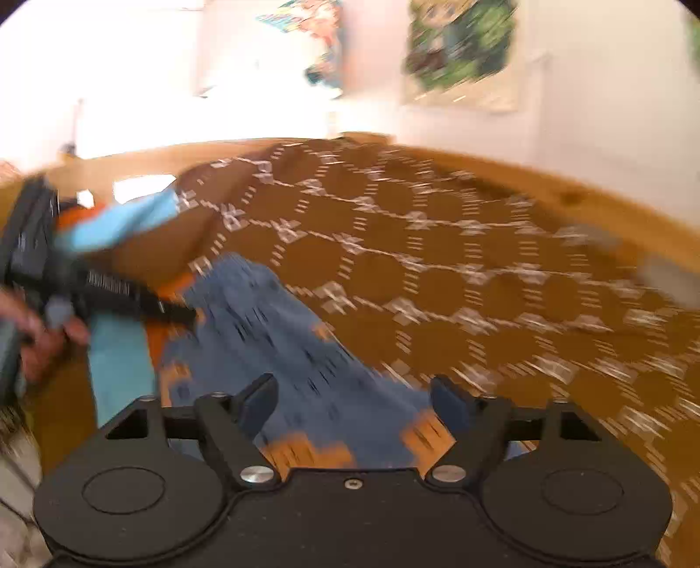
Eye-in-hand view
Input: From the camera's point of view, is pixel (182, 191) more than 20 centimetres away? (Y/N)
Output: Y
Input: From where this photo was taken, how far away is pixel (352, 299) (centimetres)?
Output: Roughly 32.4 centimetres from the viewpoint.
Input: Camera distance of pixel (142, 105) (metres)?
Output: 1.354 metres, roughly.
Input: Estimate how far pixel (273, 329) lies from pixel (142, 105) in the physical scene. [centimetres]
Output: Roughly 196.9 centimetres in a straight line.
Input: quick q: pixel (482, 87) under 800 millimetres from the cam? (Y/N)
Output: Y
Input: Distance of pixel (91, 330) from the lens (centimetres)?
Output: Around 22.3 centimetres.
